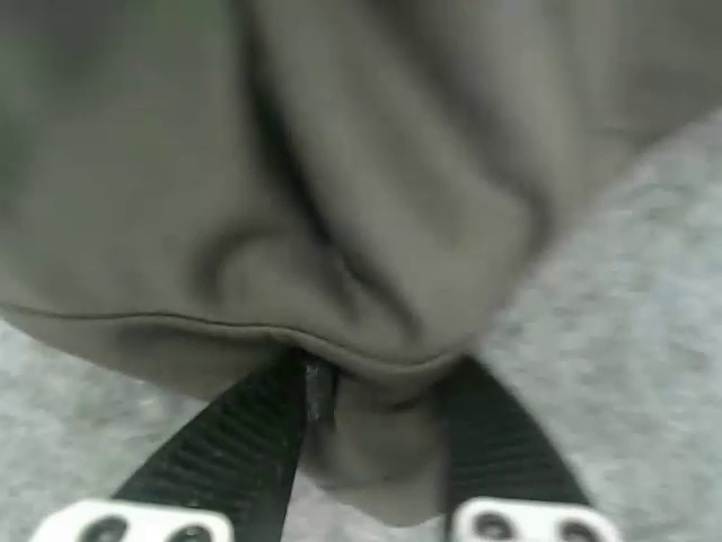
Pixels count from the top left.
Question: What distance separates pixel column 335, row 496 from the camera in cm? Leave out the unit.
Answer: 13.5

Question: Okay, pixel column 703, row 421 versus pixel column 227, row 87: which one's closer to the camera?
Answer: pixel column 227, row 87

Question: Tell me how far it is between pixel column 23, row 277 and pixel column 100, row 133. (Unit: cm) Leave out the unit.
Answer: 3.8

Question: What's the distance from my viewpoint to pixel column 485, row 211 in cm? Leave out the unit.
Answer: 10.9

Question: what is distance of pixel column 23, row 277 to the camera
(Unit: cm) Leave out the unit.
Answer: 11.8

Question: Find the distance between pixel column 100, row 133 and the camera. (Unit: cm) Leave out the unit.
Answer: 11.3

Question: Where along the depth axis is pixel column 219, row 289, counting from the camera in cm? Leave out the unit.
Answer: 11.8

